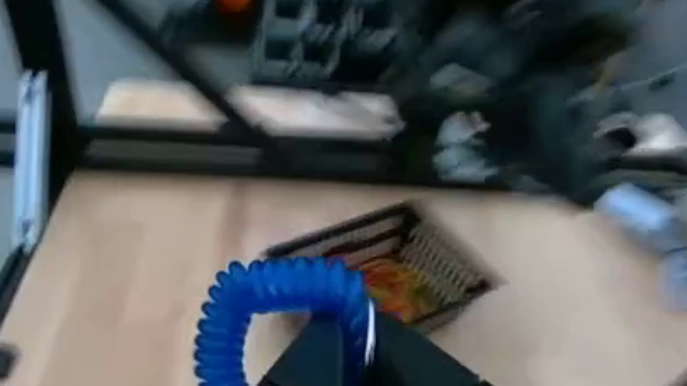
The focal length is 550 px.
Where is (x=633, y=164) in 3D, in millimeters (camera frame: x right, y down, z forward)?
(314, -30, 632)

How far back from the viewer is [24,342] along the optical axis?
37.7 cm

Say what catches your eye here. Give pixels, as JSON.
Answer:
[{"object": "ring", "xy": [281, 284]}]

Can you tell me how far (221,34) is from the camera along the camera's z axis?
7.307 feet

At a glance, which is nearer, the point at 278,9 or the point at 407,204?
the point at 407,204

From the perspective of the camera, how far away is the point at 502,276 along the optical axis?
502 mm

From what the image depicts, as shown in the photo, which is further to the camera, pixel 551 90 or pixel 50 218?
pixel 50 218

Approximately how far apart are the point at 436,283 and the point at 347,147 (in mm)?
196

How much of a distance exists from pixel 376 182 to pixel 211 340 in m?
0.472

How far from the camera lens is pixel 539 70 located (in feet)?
1.148

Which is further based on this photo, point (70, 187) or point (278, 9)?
point (278, 9)

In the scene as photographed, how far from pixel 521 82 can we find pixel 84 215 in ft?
1.247

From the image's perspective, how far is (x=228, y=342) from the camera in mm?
109

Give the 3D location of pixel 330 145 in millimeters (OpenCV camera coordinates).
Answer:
(-15, -50, 594)

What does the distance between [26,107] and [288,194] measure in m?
0.247

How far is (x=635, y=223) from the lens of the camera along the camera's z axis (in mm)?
567

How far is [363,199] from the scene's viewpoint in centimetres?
55.9

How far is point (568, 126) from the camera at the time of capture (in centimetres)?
33.6
